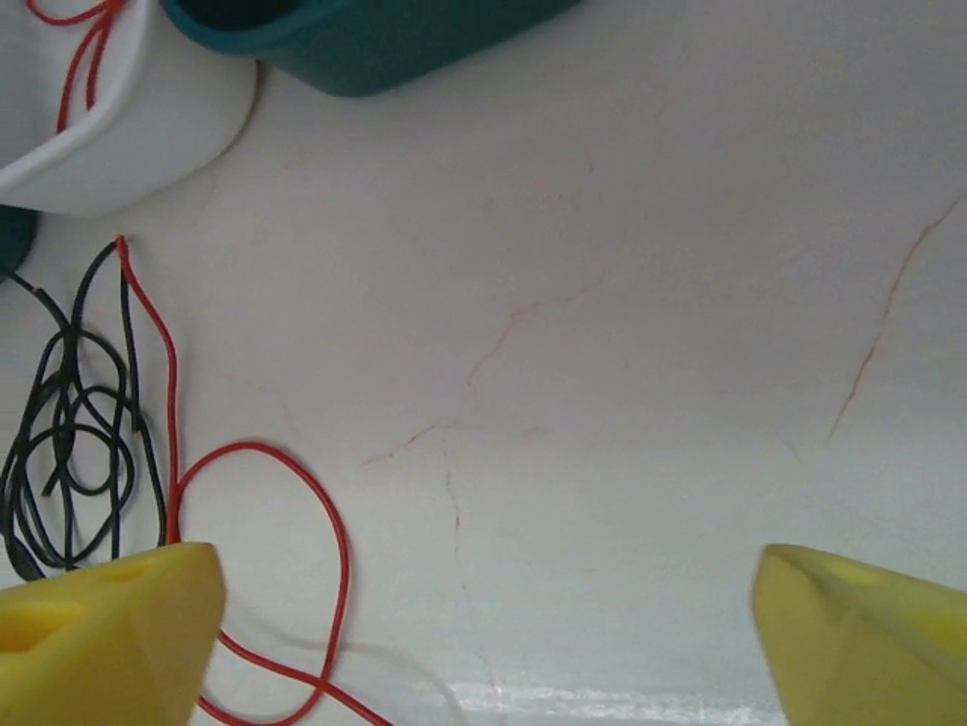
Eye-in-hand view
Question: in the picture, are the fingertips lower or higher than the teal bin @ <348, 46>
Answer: In the picture, the fingertips appear lower than the teal bin @ <348, 46>.

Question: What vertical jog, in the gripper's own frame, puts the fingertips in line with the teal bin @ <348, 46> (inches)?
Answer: The up/down offset of the teal bin @ <348, 46> from the tool axis, in the gripper frame, is 3.1 inches up.

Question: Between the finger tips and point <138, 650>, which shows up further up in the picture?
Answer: The finger tips are further up in the picture.

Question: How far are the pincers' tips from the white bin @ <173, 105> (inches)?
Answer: Distance is 8.6 inches.

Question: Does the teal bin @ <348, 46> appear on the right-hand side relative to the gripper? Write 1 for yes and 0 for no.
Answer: 0

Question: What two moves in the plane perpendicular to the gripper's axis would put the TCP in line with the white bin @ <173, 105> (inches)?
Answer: It's 4.7 inches left and 2.3 inches up in the gripper's frame.

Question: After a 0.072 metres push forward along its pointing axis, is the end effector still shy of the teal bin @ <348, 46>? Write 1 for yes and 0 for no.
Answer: 1

